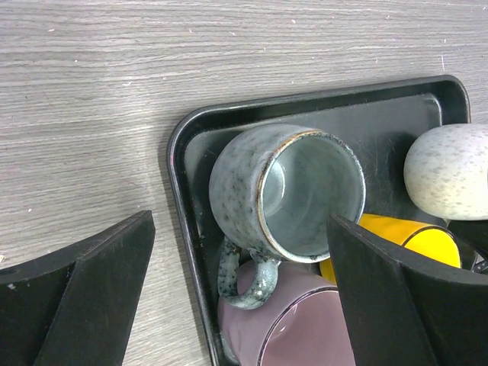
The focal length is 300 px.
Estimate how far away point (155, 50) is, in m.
0.216
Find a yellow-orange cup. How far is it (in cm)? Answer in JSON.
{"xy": [428, 239], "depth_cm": 22.6}
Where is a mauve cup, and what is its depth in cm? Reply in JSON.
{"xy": [299, 328], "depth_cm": 24.4}
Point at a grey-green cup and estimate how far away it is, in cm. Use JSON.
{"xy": [282, 177], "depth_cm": 25.3}
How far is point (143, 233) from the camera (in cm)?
13.4
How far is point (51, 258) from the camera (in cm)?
8.7
